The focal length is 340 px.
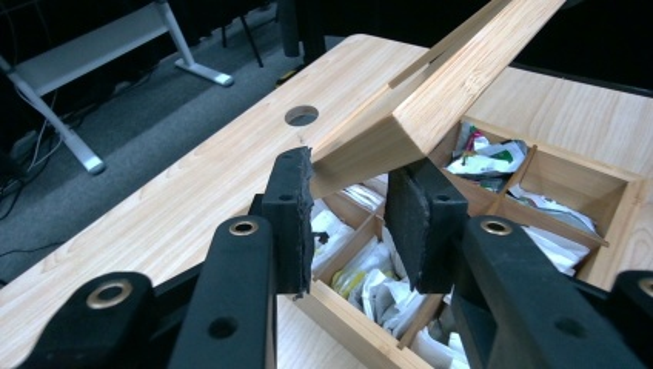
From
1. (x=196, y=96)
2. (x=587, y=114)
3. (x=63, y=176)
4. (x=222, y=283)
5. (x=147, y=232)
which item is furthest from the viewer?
(x=196, y=96)

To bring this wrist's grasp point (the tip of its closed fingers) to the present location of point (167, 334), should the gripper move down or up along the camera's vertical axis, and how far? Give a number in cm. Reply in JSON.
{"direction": "down", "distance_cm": 2.7}

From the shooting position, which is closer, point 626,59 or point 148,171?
point 626,59

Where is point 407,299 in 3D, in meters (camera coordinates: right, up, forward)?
(0.055, -0.078, 0.227)

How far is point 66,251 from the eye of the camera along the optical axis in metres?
0.374

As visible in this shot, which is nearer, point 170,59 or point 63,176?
point 63,176

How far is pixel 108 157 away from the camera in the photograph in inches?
61.64

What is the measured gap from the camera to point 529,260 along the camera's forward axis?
6.3cm

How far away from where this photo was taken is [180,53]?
1.932 meters

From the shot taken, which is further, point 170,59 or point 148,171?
point 170,59

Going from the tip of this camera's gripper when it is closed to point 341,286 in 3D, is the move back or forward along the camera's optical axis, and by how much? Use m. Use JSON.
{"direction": "forward", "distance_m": 0.137}

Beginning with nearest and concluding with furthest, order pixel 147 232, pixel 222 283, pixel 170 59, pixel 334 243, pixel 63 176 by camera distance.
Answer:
pixel 222 283 → pixel 334 243 → pixel 147 232 → pixel 63 176 → pixel 170 59

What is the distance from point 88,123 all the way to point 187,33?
834 millimetres

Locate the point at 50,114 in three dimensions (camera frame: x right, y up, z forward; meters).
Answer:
(-1.296, 0.330, 1.554)

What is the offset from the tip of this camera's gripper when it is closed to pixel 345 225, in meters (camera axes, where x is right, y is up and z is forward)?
(0.007, -0.033, 0.173)

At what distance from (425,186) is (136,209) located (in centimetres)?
40.8

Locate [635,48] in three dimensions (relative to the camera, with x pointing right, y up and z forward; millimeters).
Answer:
(418, 185, 450)

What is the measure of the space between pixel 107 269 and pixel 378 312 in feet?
0.963

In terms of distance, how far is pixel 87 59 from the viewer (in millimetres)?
1611

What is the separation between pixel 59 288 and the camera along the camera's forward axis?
34.2 centimetres

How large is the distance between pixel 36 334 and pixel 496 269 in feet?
1.359

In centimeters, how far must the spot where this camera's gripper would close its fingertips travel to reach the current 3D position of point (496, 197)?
18.6

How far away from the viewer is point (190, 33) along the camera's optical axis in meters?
2.153

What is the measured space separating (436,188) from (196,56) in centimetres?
237.9

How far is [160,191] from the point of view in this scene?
1.375 feet

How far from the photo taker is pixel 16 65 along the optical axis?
1.428 metres

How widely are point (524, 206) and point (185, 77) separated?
2101 mm
